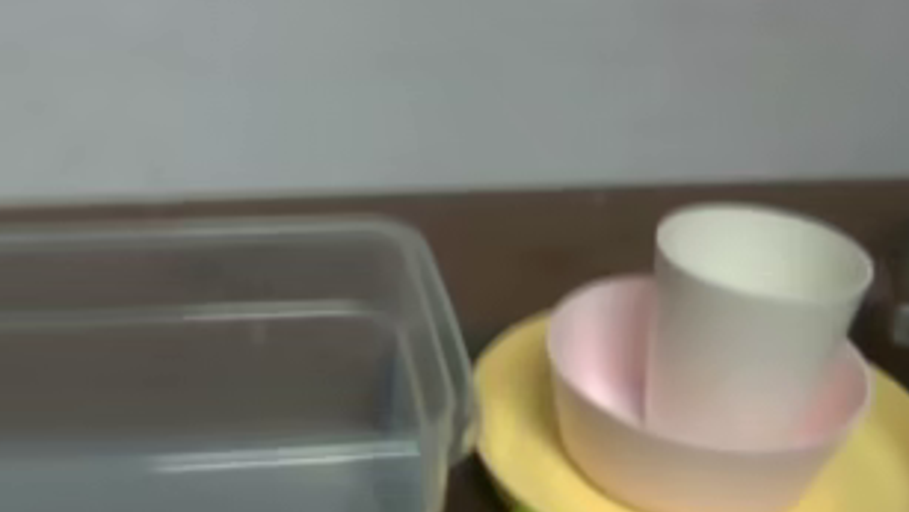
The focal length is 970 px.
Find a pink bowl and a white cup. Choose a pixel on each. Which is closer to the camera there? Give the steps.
Pink bowl: at (685, 480), depth ≈ 33.4 cm
White cup: at (777, 267), depth ≈ 36.9 cm
Comparison: 33.4 < 36.9
Closer: pink bowl
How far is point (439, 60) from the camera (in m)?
0.586
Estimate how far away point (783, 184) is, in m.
0.646
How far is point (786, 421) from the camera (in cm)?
35.0
